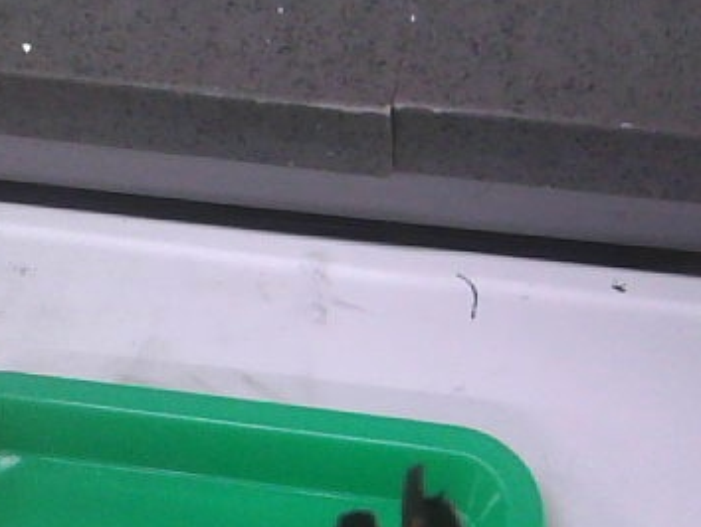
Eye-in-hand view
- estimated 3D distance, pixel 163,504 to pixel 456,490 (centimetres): 12
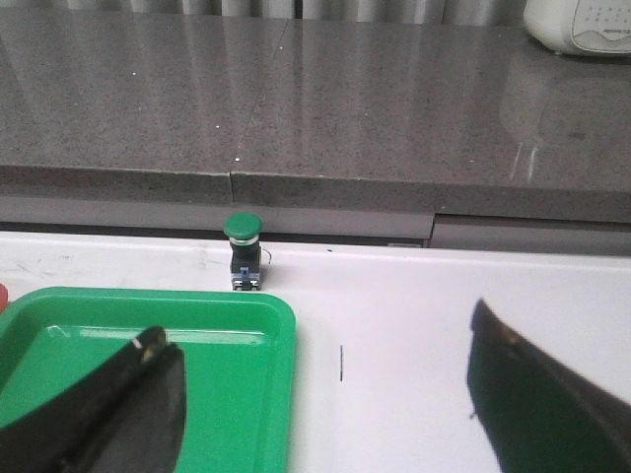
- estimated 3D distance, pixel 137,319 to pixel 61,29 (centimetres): 72
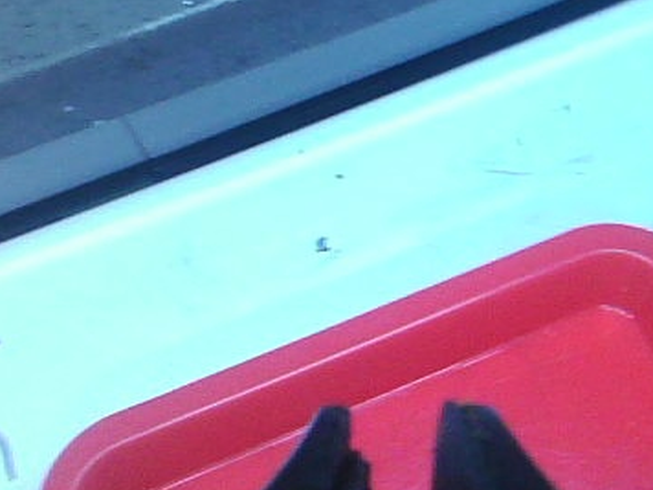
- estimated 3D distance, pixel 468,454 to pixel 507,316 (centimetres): 25
